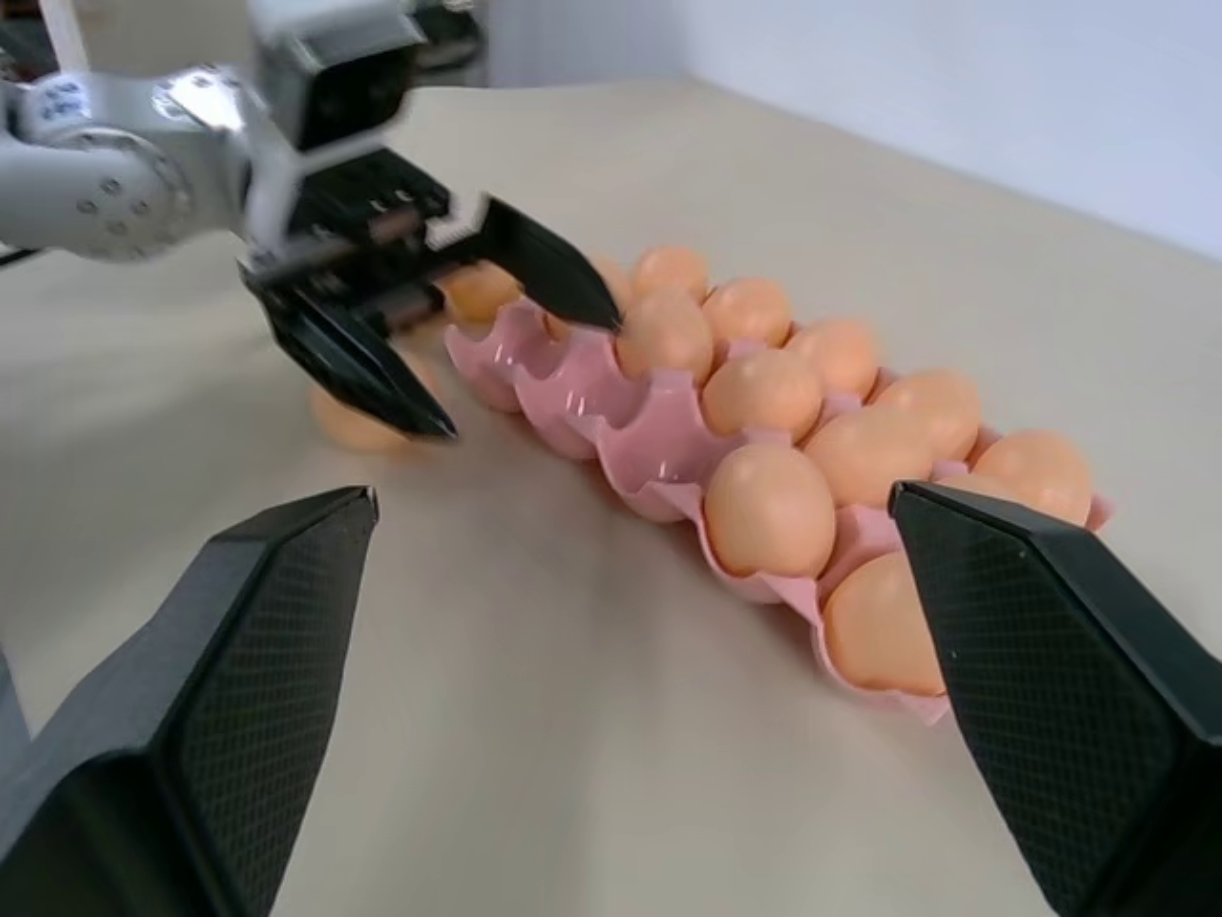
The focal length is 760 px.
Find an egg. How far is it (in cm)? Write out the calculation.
Location: (770, 514)
Edges: (703, 510), (833, 510)
Size in pixels = 833 - 703 = 130 px
Real size ≈ 4.1 cm
Distance = focal length × real size / size in pixels = 760 × 4.1 / 130 = 24.0 cm
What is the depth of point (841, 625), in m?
0.22
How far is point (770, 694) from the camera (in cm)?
22.3
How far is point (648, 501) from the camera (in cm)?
25.7
